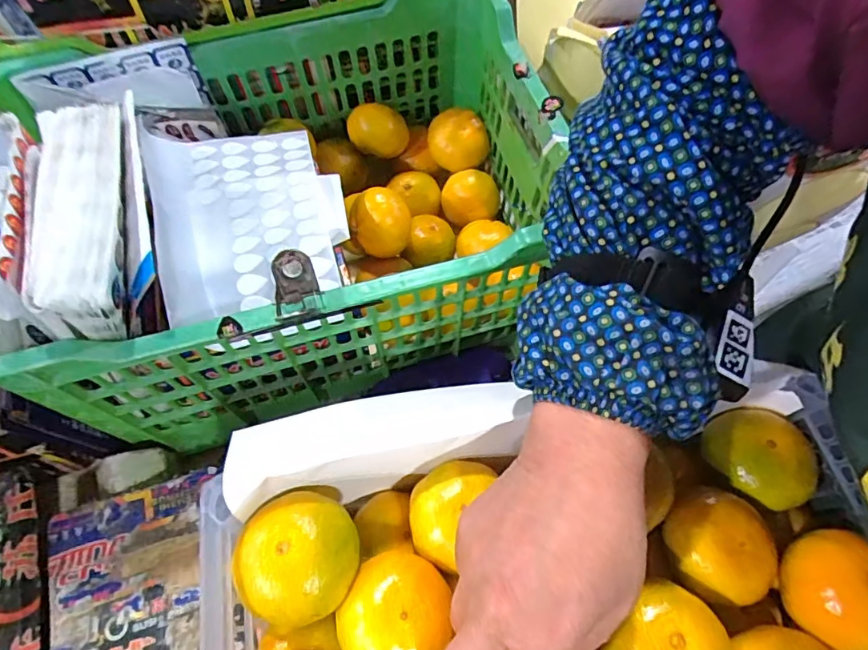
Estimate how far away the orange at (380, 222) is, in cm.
51.1
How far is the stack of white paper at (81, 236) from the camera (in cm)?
36.3
